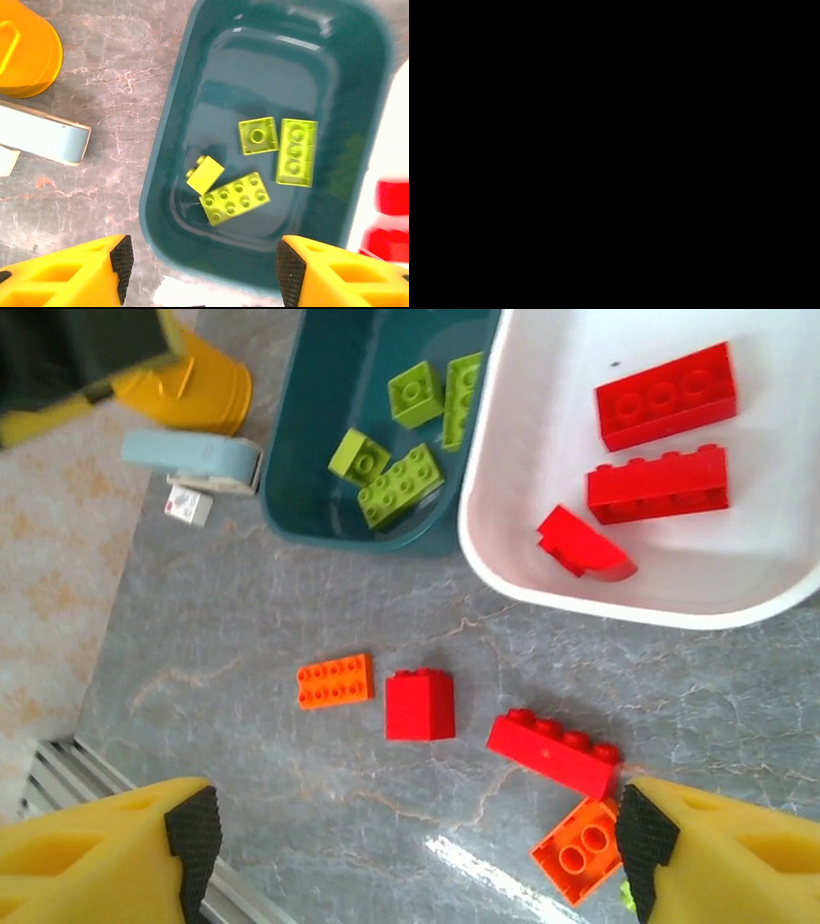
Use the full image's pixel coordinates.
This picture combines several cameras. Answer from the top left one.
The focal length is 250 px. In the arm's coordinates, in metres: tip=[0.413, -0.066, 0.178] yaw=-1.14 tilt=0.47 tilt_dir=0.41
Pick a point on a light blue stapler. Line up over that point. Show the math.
Light blue stapler: at (45, 135)
Where the gripper would land: (204, 194)
Offset right in the image ≈ -0.139 m
Offset up in the image ≈ 0.055 m
Image right, in the arm's axes = (cos(yaw), sin(yaw)) = (cos(-1.14), sin(-1.14)) = (0.418, -0.909)
Image up, in the arm's axes = (-sin(yaw), cos(yaw)) = (0.909, 0.418)
Move = offset right · image right + offset up · image up = -0.139 · (0.418, -0.909) + 0.055 · (0.909, 0.418) = (-0.008, 0.149) m
New position = tip + move = (0.413, -0.066) + (-0.008, 0.149) = (0.405, 0.083) m
Length of the move = √((-0.008)² + 0.149²) = 0.149 m
Already lined up (within 0.02 m)? 0.149 ≥ 0.02, so no
